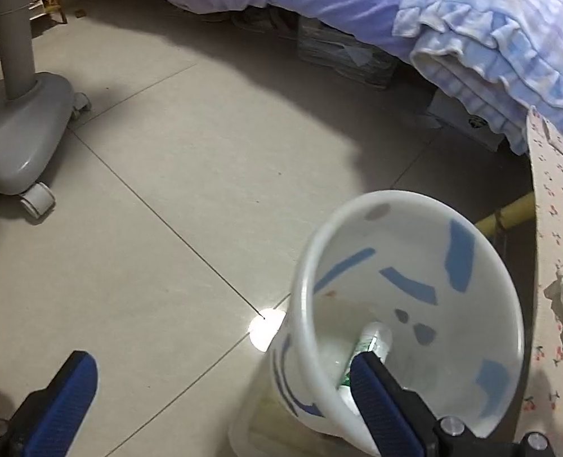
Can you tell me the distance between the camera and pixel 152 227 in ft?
1.813

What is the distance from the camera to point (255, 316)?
0.498m

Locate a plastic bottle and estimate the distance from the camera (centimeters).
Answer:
(375, 340), 35.6 centimeters

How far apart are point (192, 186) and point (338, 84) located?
50.9 cm

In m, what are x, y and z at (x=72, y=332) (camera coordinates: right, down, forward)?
(-0.309, 0.153, 0.433)

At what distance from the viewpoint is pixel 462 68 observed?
0.456 meters

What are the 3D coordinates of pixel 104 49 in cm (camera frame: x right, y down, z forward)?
(-51.4, -57.7, 87.2)

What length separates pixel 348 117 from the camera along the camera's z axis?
787 millimetres

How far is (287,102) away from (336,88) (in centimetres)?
16.2

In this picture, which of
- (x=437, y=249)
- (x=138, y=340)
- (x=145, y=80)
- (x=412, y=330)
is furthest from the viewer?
(x=145, y=80)

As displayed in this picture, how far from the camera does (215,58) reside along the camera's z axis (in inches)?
33.96

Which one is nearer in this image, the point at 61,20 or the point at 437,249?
the point at 437,249

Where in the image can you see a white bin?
(459,297)

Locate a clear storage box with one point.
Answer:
(293, 449)

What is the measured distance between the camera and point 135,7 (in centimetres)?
106.8

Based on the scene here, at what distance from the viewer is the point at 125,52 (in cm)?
85.9

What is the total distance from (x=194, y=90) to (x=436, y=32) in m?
0.561

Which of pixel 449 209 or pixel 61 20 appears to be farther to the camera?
pixel 61 20

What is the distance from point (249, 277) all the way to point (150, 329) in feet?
0.559

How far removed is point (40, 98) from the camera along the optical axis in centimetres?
54.8
